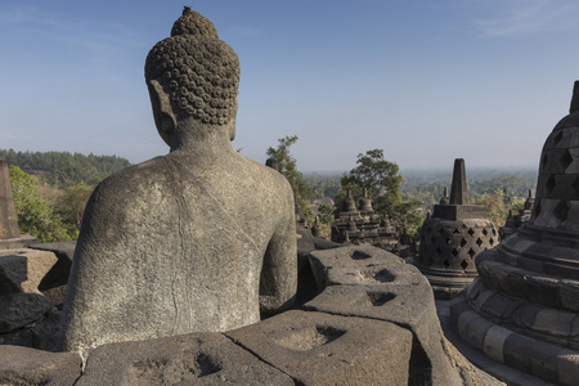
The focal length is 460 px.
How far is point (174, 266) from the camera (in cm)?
135.2
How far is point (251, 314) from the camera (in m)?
1.523
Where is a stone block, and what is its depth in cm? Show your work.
Location: (348, 260)
Opposite edges: (310, 264), (399, 257)
Apparent size = sqrt((399 - 310)^2 + (264 - 257)^2) = 89 px
Actual size ≈ 38.2 cm
Distance from the camera = focal length * actual size / apparent size = 460 * 38.2 / 89 = 197.4 cm
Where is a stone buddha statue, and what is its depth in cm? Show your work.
Location: (183, 215)
Opposite edges: (155, 336), (224, 43)
Apparent size = sqrt((224 - 155)^2 + (336 - 43)^2) = 301 px
Actual size ≈ 92.4 cm
Distance from the camera = focal length * actual size / apparent size = 460 * 92.4 / 301 = 141.2 cm
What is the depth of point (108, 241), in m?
1.257
